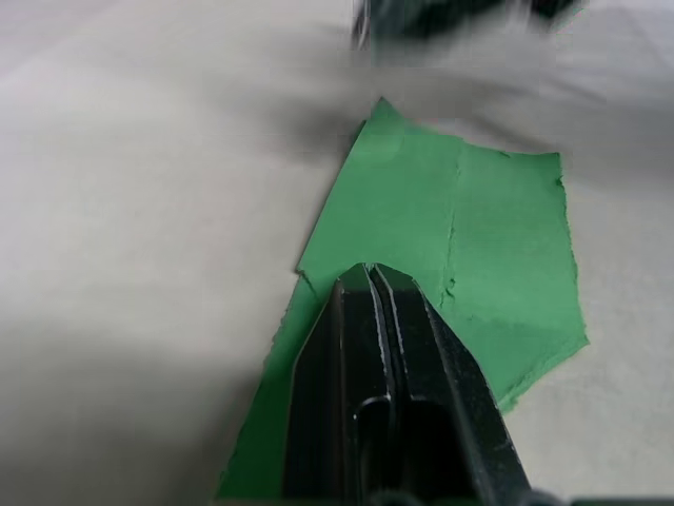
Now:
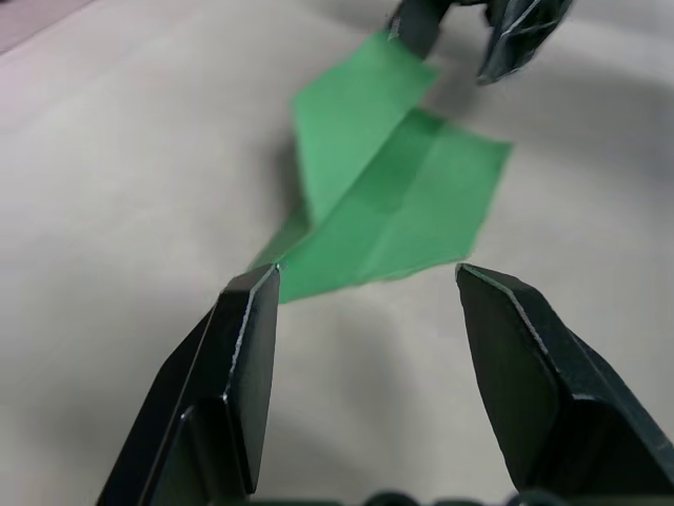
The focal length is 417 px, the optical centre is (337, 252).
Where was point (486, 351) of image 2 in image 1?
on the gripper
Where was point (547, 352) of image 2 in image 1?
on the gripper
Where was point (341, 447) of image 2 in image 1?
out of view
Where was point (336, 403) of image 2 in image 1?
out of view
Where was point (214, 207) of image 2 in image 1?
[128, 329]
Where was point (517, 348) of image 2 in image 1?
on the gripper
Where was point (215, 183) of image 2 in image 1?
[126, 284]
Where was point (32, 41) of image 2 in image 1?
out of view
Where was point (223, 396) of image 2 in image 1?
on the gripper
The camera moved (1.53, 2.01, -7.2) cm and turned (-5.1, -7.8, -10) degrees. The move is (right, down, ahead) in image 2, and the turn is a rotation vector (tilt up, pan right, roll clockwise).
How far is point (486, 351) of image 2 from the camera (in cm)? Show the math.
Same point in image 1: it moves with the camera, so can't triangulate
Depth by eye ≈ 8.4 cm
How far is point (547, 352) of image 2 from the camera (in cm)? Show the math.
Same point in image 1: it moves with the camera, so can't triangulate
Depth by eye ≈ 6.2 cm
